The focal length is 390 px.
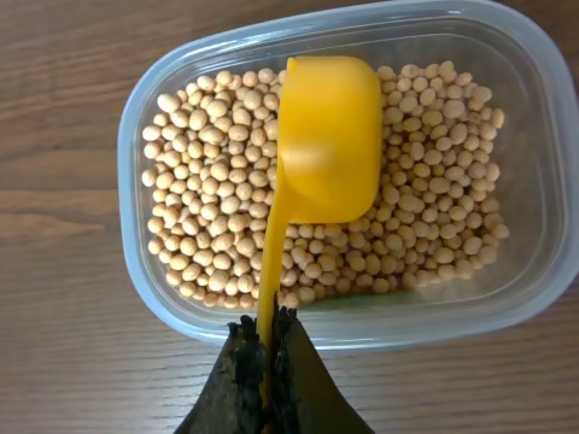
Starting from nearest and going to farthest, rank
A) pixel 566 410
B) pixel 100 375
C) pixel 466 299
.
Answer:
pixel 466 299 → pixel 566 410 → pixel 100 375

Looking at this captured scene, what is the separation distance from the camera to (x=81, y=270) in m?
0.221

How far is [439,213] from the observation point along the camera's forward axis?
165mm

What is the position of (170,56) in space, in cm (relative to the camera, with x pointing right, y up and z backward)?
(-4.6, 6.2, -14.6)

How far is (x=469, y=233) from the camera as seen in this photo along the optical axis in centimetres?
16.5

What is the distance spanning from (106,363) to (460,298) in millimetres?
189

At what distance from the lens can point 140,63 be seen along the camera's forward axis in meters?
0.226

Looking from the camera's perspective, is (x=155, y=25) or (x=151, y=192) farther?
(x=155, y=25)

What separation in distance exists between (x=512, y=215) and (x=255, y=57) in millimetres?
115

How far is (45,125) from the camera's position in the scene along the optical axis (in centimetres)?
22.9

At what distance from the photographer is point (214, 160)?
0.503 ft

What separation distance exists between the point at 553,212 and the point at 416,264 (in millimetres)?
50

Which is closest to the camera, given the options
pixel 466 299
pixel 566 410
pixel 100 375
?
pixel 466 299

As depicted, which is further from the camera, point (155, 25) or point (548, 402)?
point (155, 25)

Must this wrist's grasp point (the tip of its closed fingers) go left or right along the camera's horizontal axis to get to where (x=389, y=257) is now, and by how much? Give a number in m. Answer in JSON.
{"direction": "right", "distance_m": 0.048}

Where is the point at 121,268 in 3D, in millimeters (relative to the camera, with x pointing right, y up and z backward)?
(-98, -30, -219)

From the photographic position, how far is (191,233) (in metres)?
0.149

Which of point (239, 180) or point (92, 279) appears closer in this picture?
point (239, 180)

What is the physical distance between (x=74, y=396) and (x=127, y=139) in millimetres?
165

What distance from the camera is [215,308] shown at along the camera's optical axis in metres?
0.148

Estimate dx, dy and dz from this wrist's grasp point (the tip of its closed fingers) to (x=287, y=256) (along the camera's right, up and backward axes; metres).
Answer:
(0.008, 0.019, -0.057)

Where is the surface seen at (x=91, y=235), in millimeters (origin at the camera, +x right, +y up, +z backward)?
(-118, -11, -222)

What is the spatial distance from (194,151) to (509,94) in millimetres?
119

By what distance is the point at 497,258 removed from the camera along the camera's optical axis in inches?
6.11

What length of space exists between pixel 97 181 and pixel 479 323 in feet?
0.676

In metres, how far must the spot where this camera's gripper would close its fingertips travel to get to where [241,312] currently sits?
0.053

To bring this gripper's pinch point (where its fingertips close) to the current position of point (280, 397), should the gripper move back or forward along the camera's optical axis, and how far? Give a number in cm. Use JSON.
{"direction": "back", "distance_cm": 2.7}
